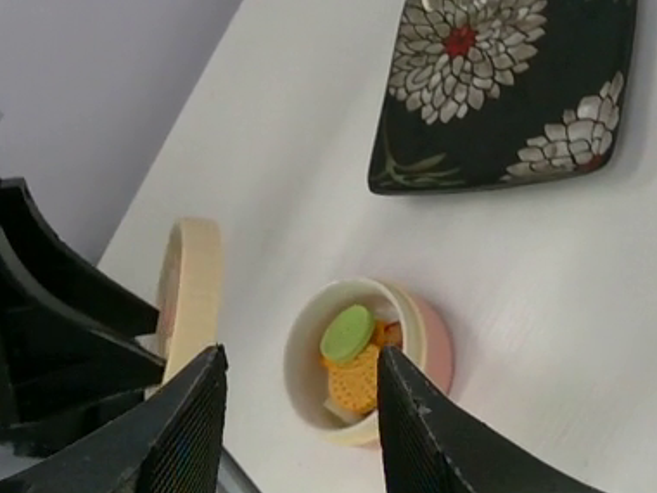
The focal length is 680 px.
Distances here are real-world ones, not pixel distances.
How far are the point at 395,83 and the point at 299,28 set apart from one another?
201 millimetres

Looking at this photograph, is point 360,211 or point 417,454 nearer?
point 417,454

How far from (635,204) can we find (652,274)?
46 mm

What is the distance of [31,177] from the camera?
80.8 cm

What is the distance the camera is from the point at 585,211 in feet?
1.424

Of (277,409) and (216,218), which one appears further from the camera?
(216,218)

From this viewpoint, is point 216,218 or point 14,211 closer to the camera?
point 14,211

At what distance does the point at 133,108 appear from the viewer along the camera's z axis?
849 millimetres

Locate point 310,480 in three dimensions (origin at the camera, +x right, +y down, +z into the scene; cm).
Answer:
(-1.4, 17.4, 50.2)

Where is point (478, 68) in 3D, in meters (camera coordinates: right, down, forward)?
(0.114, -0.135, 0.520)

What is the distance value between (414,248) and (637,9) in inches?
8.48

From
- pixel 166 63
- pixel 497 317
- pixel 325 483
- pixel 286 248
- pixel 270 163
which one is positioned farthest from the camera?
pixel 166 63

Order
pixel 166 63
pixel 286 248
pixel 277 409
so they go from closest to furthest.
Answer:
pixel 277 409 < pixel 286 248 < pixel 166 63

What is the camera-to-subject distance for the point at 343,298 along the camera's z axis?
48.5cm

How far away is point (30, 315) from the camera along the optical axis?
1.031 ft

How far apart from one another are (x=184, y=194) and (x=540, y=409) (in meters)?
0.473

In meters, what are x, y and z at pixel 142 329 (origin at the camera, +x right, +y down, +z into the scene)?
(-0.112, 0.050, 0.405)

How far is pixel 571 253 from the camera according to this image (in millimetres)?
431

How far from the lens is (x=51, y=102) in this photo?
0.789m

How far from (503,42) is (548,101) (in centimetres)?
7.1

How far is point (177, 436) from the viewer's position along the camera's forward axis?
9.4cm

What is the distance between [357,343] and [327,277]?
115mm

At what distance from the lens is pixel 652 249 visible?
398mm
